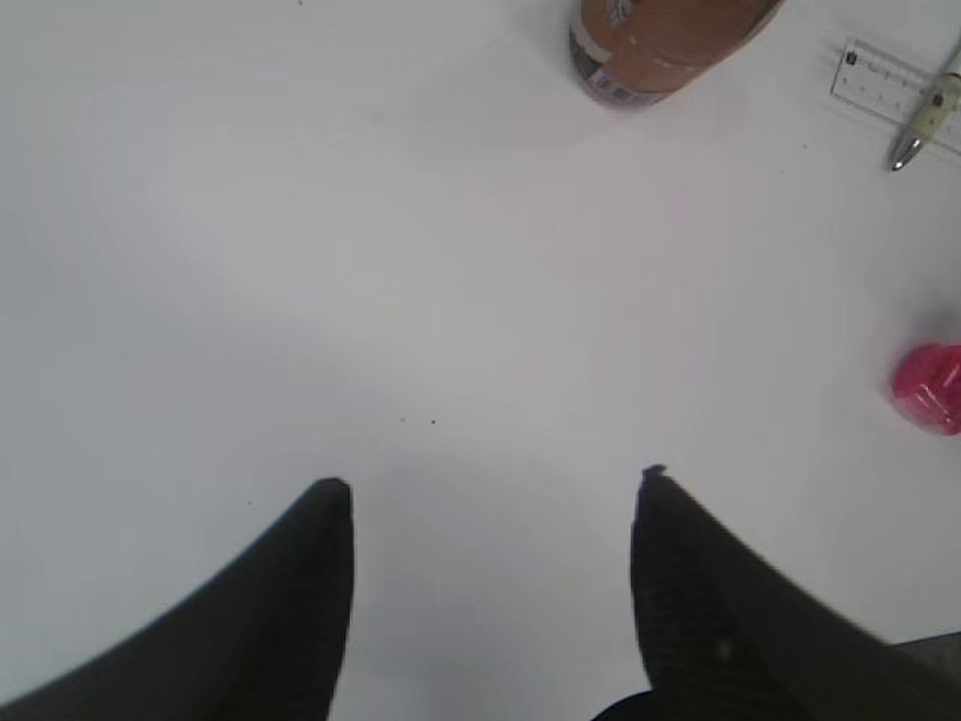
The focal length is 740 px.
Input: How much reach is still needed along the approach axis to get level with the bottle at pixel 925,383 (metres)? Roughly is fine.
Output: 0.21 m
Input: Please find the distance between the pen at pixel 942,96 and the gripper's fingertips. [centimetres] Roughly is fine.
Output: 34 cm
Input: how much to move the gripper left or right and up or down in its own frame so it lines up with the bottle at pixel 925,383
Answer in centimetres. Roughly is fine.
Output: Right: 20 cm / down: 7 cm
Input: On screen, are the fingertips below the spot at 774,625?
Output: No
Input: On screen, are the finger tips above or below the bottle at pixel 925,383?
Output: Below
